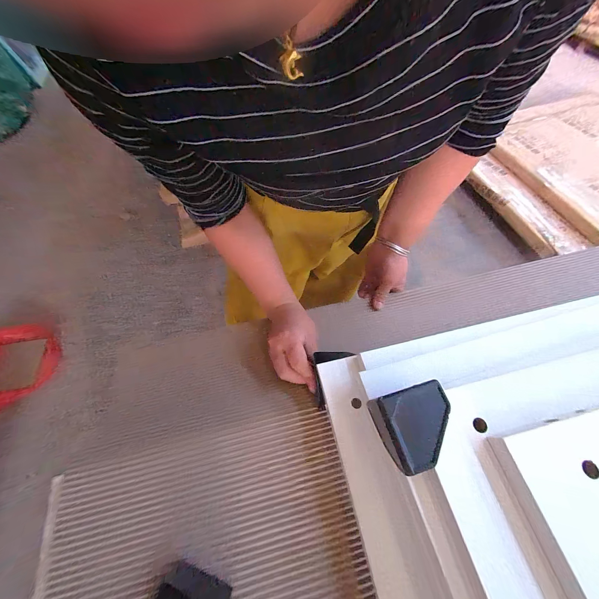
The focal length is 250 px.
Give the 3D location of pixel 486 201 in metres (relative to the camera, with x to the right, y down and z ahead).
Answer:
(1.059, -0.553, 1.427)

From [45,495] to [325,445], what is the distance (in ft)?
4.191

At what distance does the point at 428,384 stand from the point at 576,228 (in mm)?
1626

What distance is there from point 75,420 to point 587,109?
319.9 cm

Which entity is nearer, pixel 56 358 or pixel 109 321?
pixel 56 358

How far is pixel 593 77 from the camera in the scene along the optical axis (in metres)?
1.597

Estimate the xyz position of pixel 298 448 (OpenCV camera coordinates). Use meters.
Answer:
(-0.001, 0.183, 0.309)

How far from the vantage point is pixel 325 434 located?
0.303m

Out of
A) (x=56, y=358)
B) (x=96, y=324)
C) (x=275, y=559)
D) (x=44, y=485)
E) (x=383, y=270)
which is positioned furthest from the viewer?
(x=96, y=324)

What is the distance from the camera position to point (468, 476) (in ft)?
0.649

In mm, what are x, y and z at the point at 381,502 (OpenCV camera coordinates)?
(81, 201, 248)

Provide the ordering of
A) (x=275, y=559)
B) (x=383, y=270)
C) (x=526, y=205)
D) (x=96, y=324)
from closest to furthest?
(x=275, y=559), (x=383, y=270), (x=96, y=324), (x=526, y=205)

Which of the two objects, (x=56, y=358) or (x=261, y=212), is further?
(x=56, y=358)

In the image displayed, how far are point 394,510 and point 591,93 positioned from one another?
8.678 feet

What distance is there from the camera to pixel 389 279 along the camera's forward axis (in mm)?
439

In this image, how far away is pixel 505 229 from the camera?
1.348m

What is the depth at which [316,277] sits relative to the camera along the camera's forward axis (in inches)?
28.56

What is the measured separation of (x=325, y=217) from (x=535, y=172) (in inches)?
65.78

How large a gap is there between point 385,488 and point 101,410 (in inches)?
45.96

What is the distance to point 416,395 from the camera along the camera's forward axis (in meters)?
0.229

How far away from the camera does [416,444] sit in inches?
8.29

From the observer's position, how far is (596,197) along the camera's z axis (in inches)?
50.48

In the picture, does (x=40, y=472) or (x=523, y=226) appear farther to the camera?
(x=523, y=226)
